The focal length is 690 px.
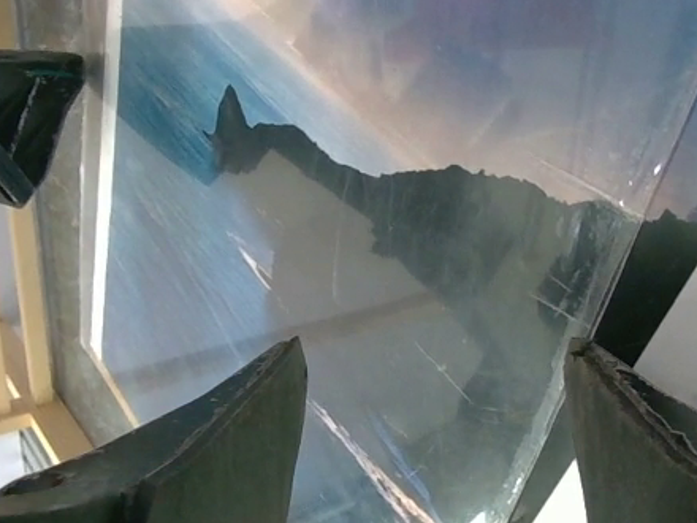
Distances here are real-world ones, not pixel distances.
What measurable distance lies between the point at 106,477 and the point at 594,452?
3.15 inches

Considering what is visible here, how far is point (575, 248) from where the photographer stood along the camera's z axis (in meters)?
0.14

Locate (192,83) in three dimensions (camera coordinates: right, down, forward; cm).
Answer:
(-5.9, -6.9, 27.6)

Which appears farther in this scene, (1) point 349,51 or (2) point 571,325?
(1) point 349,51

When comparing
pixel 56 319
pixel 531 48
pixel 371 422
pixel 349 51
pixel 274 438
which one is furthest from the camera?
pixel 56 319

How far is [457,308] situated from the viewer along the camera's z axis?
17.8 centimetres

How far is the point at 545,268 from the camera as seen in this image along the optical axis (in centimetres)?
15.2

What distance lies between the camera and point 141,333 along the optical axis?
1.232ft

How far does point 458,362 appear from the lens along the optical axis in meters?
0.18

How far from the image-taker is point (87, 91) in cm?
37.1

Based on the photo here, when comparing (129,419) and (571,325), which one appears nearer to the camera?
(571,325)

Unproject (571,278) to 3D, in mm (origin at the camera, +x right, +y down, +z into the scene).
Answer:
(49, 4, 146)

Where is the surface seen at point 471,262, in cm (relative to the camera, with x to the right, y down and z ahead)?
(3.1, 0.0, 17.0)

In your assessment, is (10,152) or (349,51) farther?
(10,152)

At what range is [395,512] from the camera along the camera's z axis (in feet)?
0.71

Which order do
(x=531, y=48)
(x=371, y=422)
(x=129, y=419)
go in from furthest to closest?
(x=129, y=419)
(x=371, y=422)
(x=531, y=48)

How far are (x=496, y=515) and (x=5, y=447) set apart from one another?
64.3 cm

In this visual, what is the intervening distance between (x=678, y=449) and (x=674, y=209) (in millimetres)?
58

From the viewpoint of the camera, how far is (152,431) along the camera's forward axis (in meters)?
0.10

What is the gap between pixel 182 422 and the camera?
0.10 meters

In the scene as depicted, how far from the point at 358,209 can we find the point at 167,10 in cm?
13.4

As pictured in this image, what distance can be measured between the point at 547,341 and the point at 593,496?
1.72 inches

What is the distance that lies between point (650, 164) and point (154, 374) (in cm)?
30.0
